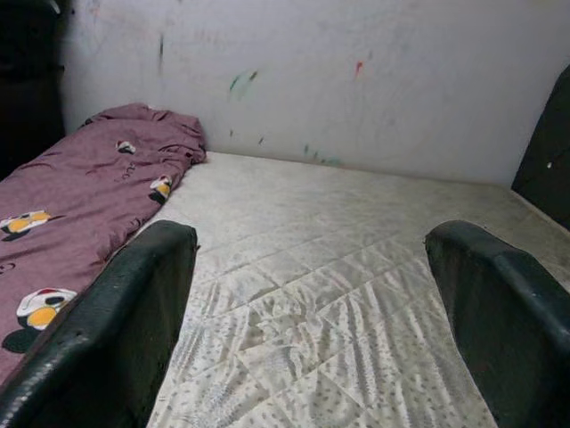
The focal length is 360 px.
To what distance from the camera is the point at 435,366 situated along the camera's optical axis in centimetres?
60.2

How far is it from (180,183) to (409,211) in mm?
724

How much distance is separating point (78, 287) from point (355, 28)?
45.11 inches

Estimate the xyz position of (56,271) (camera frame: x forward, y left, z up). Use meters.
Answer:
(0.675, 0.430, -0.118)

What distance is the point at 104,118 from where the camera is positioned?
132.0 centimetres

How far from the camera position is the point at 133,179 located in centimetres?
103.9

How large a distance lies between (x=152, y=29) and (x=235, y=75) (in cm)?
32.3

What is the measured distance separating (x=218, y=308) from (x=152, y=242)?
0.622 meters

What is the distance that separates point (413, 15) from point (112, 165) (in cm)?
109.6

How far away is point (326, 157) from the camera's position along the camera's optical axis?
1436mm

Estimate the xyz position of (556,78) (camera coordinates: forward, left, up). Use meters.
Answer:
(1.270, -0.942, 0.456)

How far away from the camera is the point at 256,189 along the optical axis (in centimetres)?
115.1

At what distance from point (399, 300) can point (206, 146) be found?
0.990 metres

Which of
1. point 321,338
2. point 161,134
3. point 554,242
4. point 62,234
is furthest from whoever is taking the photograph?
point 161,134

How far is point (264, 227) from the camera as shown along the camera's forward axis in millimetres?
944

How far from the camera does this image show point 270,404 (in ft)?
1.669

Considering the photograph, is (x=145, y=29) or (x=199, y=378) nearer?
(x=199, y=378)

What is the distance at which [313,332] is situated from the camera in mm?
640

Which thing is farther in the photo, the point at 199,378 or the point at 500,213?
the point at 500,213

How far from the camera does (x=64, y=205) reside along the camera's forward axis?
34.99 inches

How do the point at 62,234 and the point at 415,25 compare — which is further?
the point at 415,25

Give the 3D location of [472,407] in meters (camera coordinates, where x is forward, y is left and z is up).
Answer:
(0.541, -0.278, -0.298)

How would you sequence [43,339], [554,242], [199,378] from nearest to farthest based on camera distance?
[43,339] < [199,378] < [554,242]
